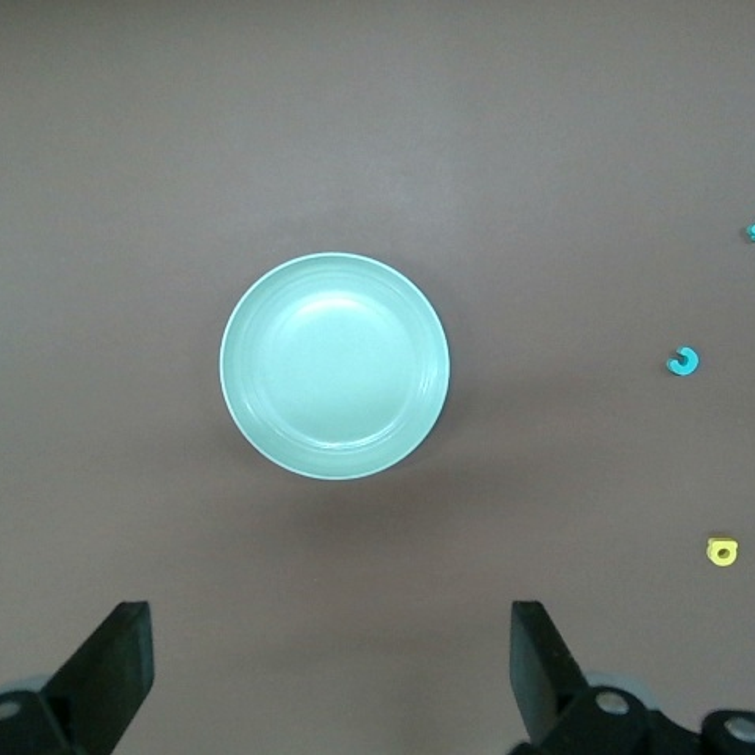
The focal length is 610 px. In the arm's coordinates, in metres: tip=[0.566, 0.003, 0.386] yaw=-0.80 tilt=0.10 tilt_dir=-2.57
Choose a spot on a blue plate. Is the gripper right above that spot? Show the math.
Blue plate: pixel (332, 353)
Spot straight below the gripper: (368, 374)
Error right in the picture ~ -0.031 m
Error up in the picture ~ 0.019 m
Picture right, in the arm's axes = (cos(yaw), sin(yaw)) = (cos(-0.80), sin(-0.80)) = (0.697, -0.717)
Picture up, in the arm's axes = (-sin(yaw), cos(yaw)) = (0.717, 0.697)
Move = error right * picture right + error up * picture up = -0.031 * (0.697, -0.717) + 0.019 * (0.717, 0.697) = (-0.008, 0.035) m
Target = tip + move = (0.566, 0.003) + (-0.008, 0.035) = (0.558, 0.038) m
Length of the move = sqrt((-0.008)**2 + 0.035**2) = 0.036 m
Lined up (within 0.02 m)? 0.036 >= 0.02, so no
